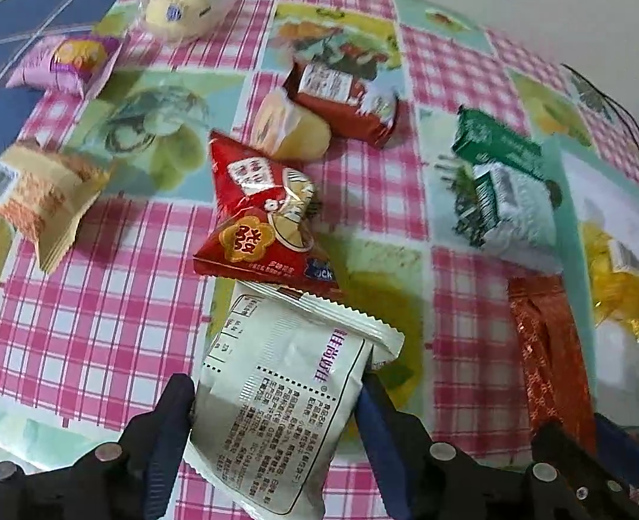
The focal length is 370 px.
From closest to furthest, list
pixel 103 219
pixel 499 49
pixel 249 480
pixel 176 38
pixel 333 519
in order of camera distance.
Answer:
pixel 249 480 → pixel 333 519 → pixel 103 219 → pixel 176 38 → pixel 499 49

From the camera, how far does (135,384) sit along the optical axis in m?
0.149

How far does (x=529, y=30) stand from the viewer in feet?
1.188

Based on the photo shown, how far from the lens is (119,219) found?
0.589 ft

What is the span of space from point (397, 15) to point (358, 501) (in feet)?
1.347

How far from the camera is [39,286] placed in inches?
6.10

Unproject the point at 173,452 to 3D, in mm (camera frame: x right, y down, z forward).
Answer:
(-38, 51, 82)

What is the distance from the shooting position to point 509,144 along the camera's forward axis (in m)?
0.233

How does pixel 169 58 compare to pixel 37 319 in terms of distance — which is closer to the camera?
pixel 37 319

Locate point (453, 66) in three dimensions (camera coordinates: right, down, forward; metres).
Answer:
(0.131, -0.182, 0.294)

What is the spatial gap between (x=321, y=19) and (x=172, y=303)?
28.1cm

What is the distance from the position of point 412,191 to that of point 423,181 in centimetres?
1.4

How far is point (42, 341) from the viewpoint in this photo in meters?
0.144

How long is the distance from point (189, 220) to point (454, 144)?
18.1cm

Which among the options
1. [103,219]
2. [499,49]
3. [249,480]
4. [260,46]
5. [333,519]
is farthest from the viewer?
[499,49]

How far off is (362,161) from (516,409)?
180mm

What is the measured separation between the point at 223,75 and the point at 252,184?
13.6 cm

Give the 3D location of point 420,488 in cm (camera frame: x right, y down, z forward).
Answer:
(2.4, 4.9, 6.7)

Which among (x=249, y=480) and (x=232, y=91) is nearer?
(x=249, y=480)

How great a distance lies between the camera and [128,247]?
0.175 metres

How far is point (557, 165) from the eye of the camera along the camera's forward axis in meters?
0.242

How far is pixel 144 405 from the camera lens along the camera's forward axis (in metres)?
0.146

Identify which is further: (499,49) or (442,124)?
(499,49)
